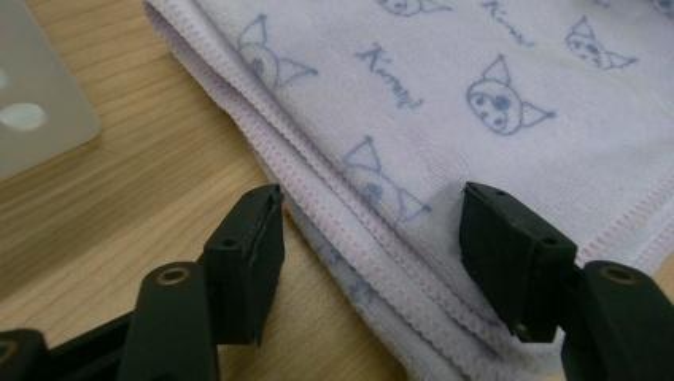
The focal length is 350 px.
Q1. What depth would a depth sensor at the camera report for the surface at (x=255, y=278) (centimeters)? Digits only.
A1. 7.1

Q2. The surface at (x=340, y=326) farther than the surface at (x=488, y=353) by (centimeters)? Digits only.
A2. 2.1

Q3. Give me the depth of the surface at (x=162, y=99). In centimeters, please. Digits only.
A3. 12.6

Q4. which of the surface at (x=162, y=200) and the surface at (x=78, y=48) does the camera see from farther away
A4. surface at (x=78, y=48)

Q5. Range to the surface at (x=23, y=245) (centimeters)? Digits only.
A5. 9.8

